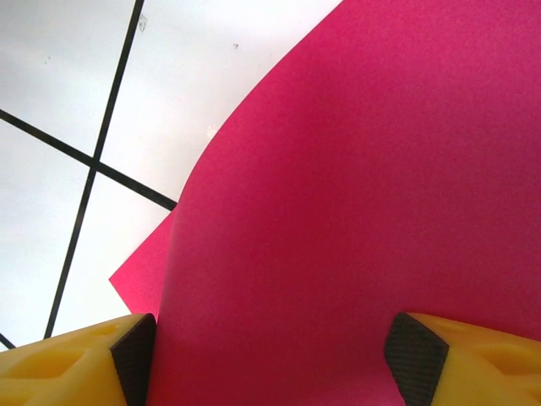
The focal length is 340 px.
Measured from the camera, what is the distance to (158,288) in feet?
0.391

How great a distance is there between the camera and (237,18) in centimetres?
10.6

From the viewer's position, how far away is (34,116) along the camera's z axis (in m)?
0.145

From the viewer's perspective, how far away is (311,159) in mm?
96

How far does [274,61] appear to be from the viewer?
102 millimetres

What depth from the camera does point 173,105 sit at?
117 mm

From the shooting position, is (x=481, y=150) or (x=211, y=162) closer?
(x=481, y=150)

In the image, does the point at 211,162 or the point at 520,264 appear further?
the point at 211,162

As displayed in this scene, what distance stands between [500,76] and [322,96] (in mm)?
44

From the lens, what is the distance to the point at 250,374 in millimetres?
96

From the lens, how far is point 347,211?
9.3 cm

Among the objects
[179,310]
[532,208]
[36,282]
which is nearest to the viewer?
[532,208]

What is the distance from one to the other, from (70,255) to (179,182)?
0.064 m

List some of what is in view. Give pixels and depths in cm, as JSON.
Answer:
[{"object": "paper", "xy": [355, 204], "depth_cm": 9.2}]

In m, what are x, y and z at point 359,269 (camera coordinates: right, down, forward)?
(0.024, 0.017, 0.091)

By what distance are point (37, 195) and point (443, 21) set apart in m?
0.165

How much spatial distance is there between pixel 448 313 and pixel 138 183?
10.9cm

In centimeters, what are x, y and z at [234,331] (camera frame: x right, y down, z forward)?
(-1.0, 3.7, 9.8)
